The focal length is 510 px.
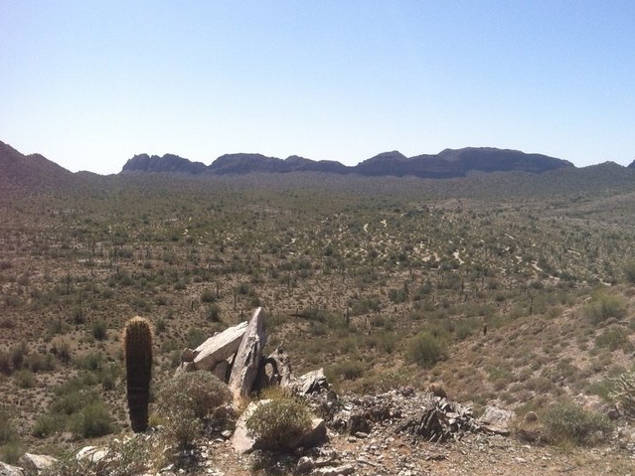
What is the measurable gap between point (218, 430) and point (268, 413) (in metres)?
2.01

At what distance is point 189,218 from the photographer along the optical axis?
207ft

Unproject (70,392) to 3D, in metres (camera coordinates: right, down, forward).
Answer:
(-9.83, 6.12, 19.60)

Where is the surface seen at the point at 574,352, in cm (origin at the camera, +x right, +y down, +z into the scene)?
(839, 375, 1677)

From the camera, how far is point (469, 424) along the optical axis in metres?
10.7

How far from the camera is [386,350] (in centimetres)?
2412

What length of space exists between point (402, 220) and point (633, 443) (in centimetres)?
5677

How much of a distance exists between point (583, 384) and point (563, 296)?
15.3 m

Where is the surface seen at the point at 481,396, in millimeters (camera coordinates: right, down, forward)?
(5041, 4880, 15667)

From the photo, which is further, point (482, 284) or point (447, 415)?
point (482, 284)

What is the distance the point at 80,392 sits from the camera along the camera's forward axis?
772 inches

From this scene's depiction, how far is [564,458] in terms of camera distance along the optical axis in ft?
31.2

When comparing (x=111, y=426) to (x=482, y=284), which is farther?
(x=482, y=284)

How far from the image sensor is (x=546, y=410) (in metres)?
11.5

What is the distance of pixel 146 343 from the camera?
14093 millimetres

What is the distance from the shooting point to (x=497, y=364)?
59.9 feet

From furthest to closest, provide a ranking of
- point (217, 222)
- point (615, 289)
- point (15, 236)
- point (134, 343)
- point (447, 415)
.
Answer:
point (217, 222) > point (15, 236) > point (615, 289) > point (134, 343) > point (447, 415)

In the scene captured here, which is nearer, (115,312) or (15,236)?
(115,312)

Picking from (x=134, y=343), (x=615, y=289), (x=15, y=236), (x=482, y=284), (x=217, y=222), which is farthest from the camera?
(x=217, y=222)

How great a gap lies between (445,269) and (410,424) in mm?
33874

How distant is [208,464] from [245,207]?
6702 cm

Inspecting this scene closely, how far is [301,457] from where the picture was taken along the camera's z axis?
917 centimetres

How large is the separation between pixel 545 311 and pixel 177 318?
66.8 feet
